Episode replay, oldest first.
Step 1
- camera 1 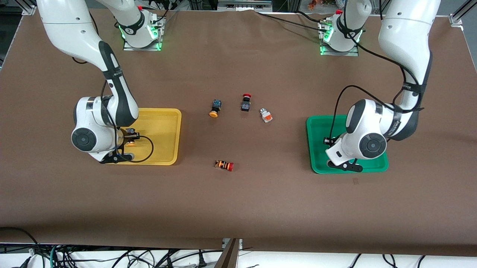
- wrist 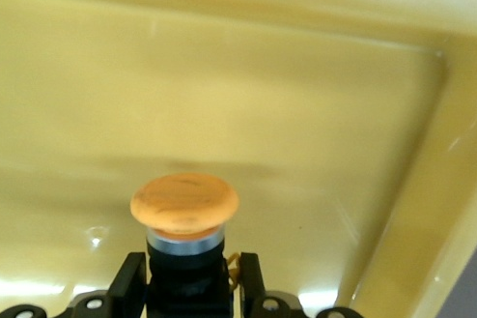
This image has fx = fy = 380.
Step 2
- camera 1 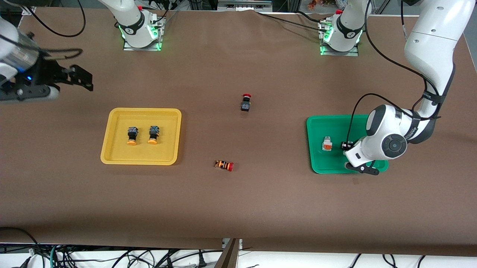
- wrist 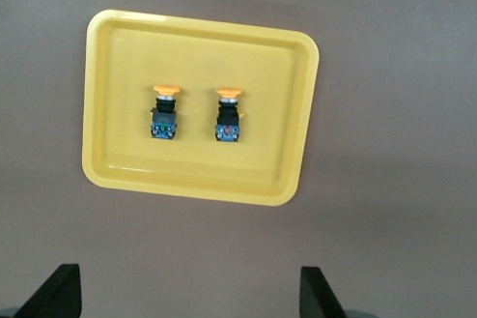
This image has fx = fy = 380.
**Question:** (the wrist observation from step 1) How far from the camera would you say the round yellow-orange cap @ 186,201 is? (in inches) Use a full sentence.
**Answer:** From the lens, the round yellow-orange cap @ 186,201 is about 5.6 inches away.

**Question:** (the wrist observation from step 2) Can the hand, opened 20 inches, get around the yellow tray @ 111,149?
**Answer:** yes

